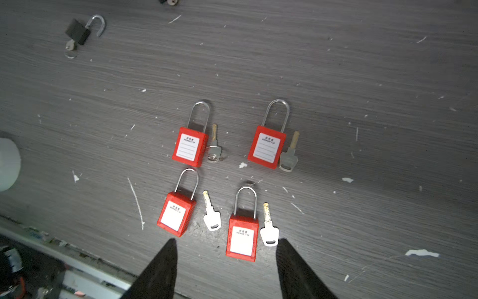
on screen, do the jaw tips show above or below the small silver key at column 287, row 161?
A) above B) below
B) below
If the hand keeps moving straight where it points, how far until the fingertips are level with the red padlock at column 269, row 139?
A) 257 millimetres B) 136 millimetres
B) 136 millimetres
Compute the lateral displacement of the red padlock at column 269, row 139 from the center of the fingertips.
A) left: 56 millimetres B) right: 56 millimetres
B) right: 56 millimetres
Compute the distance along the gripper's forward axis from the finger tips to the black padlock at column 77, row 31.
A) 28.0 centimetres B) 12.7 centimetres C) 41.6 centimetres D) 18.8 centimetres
A) 28.0 centimetres
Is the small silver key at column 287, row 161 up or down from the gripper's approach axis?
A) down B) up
A) down
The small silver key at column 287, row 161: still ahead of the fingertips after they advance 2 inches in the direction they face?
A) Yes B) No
A) Yes
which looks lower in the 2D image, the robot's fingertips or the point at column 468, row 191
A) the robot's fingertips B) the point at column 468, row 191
A) the robot's fingertips
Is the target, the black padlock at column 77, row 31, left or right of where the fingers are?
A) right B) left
B) left
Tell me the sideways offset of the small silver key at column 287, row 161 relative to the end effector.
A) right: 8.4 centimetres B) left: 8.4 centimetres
A) right: 8.4 centimetres
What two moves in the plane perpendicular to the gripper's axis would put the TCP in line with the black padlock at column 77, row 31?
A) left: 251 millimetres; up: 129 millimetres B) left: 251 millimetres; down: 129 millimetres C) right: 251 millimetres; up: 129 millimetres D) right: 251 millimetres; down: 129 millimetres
A) left: 251 millimetres; up: 129 millimetres
